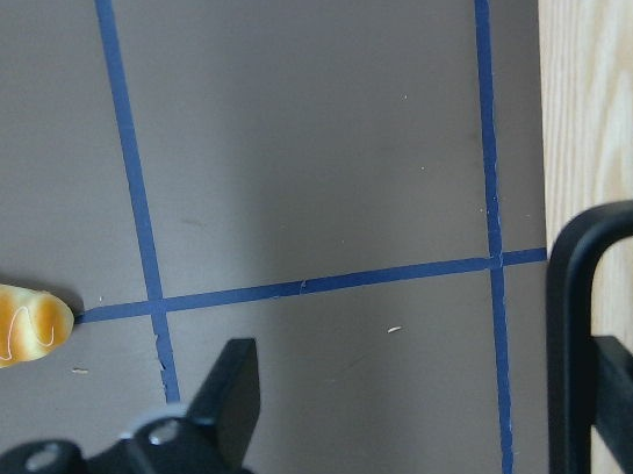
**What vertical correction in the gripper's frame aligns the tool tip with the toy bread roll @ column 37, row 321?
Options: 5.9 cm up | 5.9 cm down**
5.9 cm down

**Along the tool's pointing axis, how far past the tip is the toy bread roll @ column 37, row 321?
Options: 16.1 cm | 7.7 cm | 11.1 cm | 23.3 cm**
16.1 cm

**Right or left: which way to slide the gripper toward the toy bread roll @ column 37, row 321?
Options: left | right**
left

